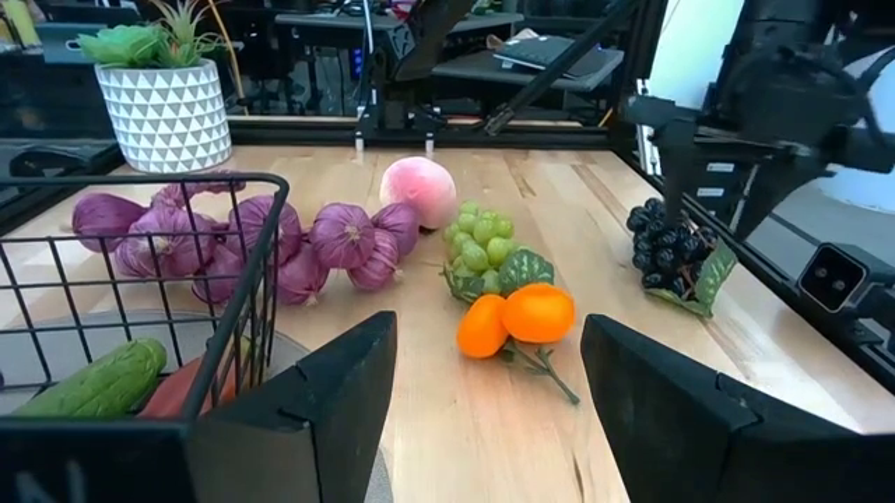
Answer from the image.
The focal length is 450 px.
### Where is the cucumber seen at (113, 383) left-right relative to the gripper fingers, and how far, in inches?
7.2 in to the left, more or less.

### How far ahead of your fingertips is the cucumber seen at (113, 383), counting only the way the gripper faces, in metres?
0.094 m ahead.

